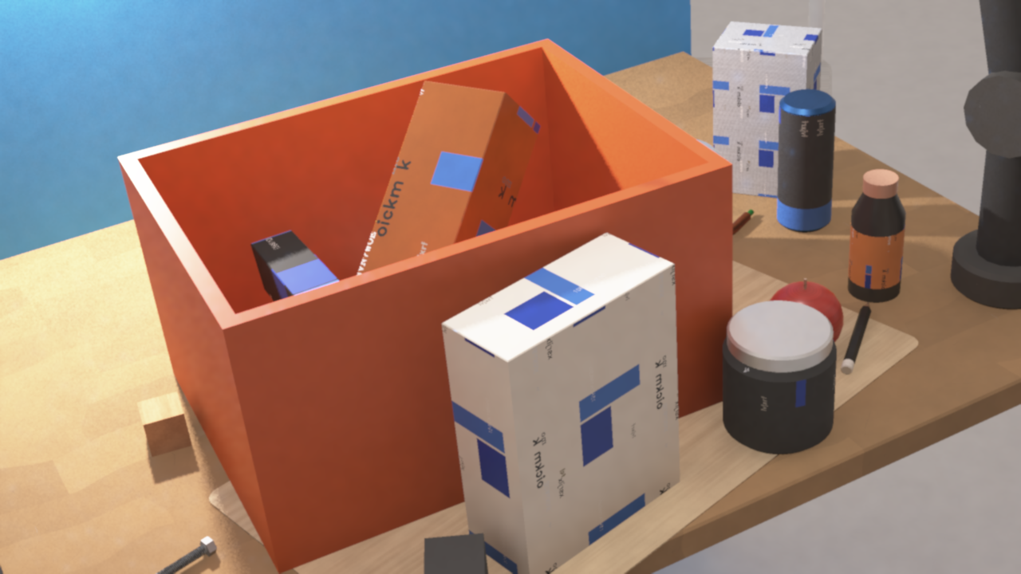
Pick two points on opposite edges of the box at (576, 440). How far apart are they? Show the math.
Physical size ~ 21.4 cm
Edge pixels: (553, 261), (590, 544)
Size in the image = sqrt((590 - 553)**2 + (544 - 261)**2) = 285 px
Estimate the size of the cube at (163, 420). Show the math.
Physical size ~ 4.6 cm
Edge pixels: (157, 397), (172, 450)
Size in the image = sqrt((172 - 157)**2 + (450 - 397)**2) = 55 px
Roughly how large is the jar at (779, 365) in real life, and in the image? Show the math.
Physical size ~ 12.1 cm
Edge pixels: (779, 300), (779, 454)
Size in the image = 454 - 300 = 154 px
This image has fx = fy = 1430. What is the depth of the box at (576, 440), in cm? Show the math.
Distance = focal length * physical size / size in the image = 1430 * 21.4 / 285 = 107.4 cm
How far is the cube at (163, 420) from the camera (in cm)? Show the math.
Distance = focal length * physical size / size in the image = 1430 * 4.6 / 55 = 119.6 cm
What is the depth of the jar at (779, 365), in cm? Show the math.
Distance = focal length * physical size / size in the image = 1430 * 12.1 / 154 = 112.4 cm
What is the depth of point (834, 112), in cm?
135.3
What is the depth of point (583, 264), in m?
1.012
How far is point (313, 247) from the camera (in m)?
1.285
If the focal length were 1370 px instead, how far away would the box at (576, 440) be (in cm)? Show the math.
Distance = focal length * physical size / size in the image = 1370 * 21.4 / 285 = 102.9 cm
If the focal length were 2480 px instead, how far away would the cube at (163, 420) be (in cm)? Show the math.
Distance = focal length * physical size / size in the image = 2480 * 4.6 / 55 = 207.4 cm
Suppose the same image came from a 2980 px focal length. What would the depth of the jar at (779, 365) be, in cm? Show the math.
Distance = focal length * physical size / size in the image = 2980 * 12.1 / 154 = 234.1 cm
